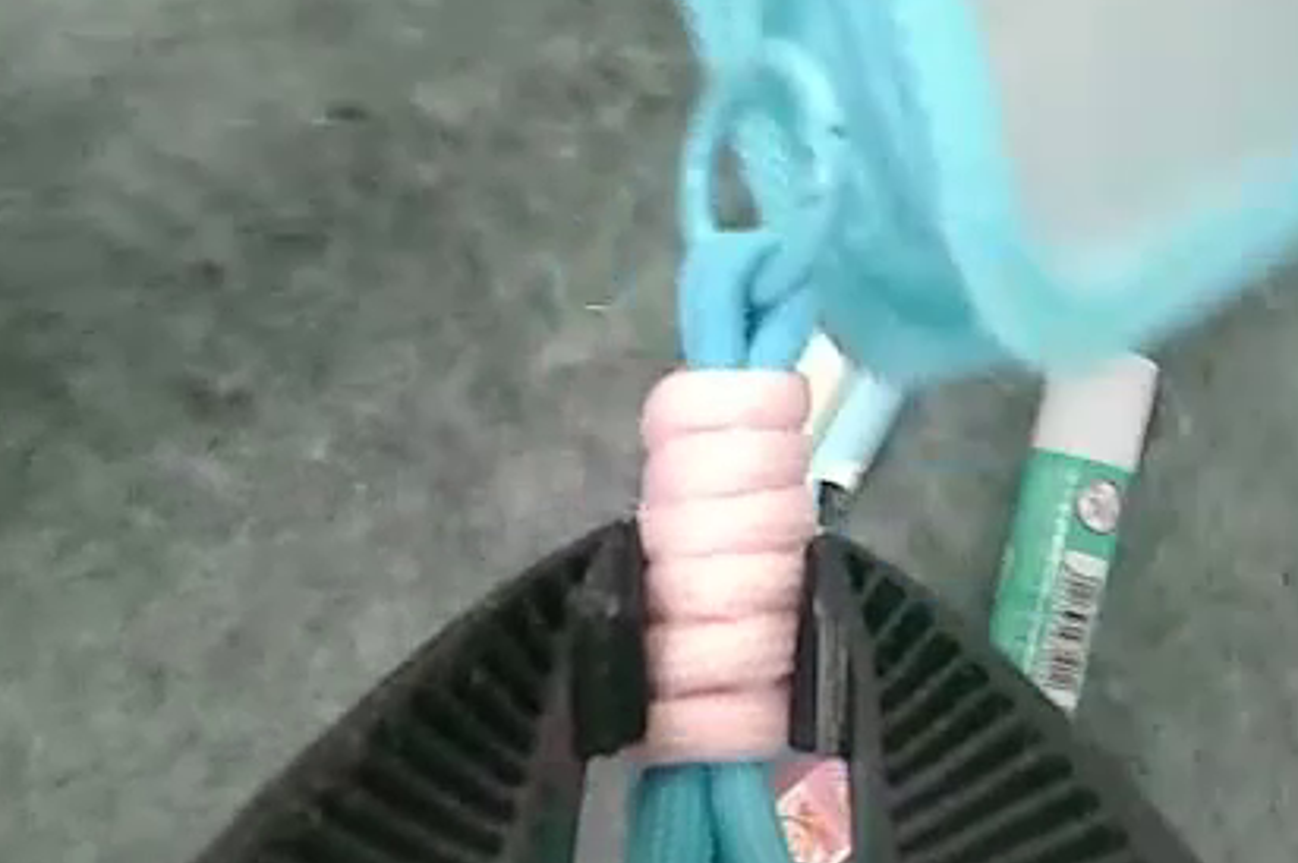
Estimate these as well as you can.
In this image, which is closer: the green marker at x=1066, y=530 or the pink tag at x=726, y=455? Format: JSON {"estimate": "pink tag"}
